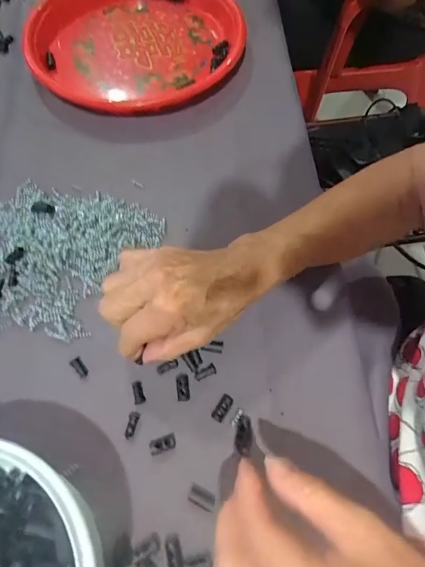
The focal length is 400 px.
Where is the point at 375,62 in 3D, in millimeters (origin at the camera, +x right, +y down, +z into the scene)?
(286, -387, 682)

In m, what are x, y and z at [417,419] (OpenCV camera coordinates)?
(0.169, 0.112, 0.332)

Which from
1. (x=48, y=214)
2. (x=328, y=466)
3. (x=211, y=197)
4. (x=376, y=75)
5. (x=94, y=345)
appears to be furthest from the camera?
(x=376, y=75)

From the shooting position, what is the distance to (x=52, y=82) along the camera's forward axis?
424 millimetres

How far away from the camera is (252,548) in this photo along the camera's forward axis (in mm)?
203

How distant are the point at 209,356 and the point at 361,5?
20.77 inches

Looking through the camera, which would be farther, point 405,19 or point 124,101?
point 405,19

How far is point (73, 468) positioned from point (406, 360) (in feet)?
0.990

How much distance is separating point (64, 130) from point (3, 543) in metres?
0.368

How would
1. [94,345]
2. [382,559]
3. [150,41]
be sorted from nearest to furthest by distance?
[382,559] → [94,345] → [150,41]

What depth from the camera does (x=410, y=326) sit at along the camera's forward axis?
15.82 inches

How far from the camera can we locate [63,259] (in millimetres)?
350

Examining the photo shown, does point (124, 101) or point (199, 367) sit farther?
point (124, 101)

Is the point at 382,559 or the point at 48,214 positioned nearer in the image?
the point at 382,559

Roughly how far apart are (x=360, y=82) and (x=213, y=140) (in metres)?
0.474

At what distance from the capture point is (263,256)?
292 millimetres

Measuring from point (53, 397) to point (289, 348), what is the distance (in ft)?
0.625

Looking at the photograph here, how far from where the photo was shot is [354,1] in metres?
0.521

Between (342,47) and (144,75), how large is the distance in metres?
0.359

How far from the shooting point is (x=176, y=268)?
0.277 m

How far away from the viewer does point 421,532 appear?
308mm

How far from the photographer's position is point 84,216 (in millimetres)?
365

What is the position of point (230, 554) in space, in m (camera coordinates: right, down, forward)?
(0.009, 0.138, 0.207)
